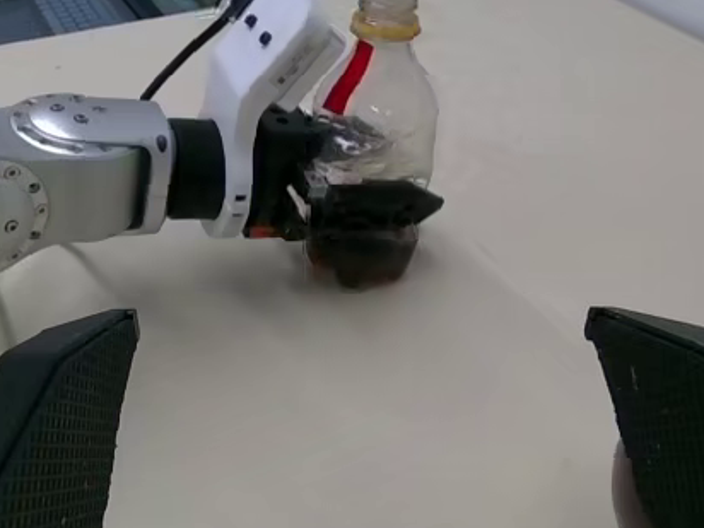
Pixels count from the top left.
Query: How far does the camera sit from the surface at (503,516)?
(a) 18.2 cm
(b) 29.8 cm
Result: b
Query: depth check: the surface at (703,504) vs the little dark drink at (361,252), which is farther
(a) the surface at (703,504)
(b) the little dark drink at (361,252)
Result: b
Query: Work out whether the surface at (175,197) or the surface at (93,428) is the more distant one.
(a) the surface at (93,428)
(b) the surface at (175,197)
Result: b
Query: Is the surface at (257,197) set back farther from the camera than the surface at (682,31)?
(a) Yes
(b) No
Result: b
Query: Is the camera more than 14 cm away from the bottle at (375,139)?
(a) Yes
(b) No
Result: a
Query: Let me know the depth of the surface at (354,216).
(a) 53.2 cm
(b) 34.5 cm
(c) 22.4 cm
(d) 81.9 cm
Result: b
